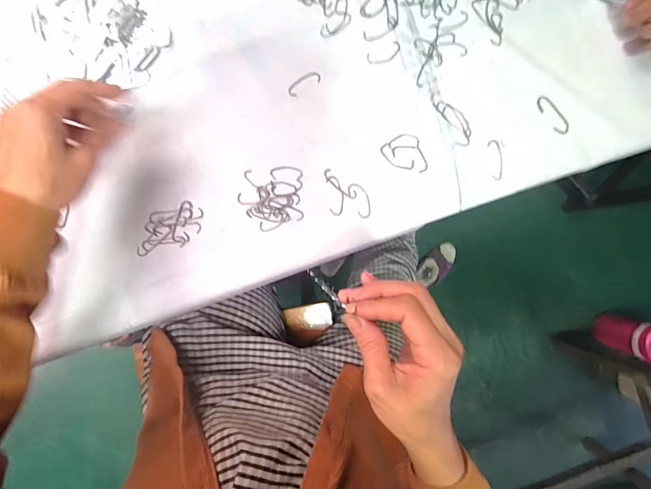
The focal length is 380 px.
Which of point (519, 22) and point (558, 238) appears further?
point (558, 238)

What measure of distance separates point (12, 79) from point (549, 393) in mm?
1528

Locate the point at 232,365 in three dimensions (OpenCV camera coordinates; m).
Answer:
(-0.112, 0.145, 0.456)

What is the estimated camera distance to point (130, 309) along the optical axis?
15.26 inches

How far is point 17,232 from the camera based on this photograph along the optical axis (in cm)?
25.6

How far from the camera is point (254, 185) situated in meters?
0.40

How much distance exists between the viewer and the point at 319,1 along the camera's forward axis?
1.300ft

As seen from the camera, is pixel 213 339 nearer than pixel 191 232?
No

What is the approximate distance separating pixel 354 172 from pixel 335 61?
0.385ft

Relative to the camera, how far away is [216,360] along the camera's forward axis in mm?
451

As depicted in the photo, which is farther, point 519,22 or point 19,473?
point 19,473

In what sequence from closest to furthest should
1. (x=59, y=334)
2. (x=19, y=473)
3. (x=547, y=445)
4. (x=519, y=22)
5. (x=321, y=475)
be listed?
1. (x=321, y=475)
2. (x=59, y=334)
3. (x=519, y=22)
4. (x=19, y=473)
5. (x=547, y=445)

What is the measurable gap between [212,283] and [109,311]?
0.348 ft

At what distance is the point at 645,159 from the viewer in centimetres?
102.0

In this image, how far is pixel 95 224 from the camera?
37.9cm

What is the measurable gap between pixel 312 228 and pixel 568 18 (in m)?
0.37

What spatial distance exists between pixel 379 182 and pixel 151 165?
0.23 meters

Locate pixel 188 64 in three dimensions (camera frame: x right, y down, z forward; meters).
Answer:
(-0.140, -0.184, 0.387)

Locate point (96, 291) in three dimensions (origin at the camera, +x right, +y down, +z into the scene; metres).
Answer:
(-0.232, 0.047, 0.382)

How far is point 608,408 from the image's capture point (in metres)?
1.21

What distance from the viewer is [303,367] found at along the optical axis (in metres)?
0.47

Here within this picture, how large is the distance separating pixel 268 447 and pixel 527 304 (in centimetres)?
117.5

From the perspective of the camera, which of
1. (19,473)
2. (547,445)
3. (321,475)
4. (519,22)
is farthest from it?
(547,445)
